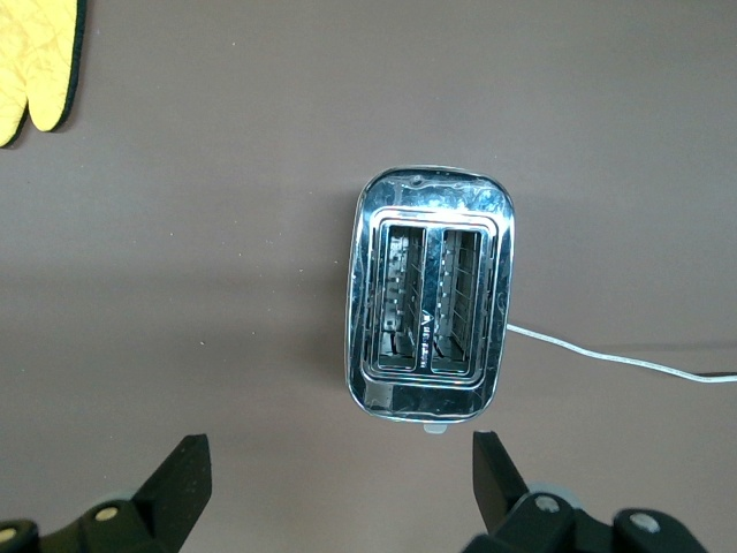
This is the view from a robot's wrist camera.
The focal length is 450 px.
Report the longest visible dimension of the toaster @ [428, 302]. about 24.8 cm
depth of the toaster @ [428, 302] about 42.8 cm
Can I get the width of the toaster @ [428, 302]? about 15.8 cm
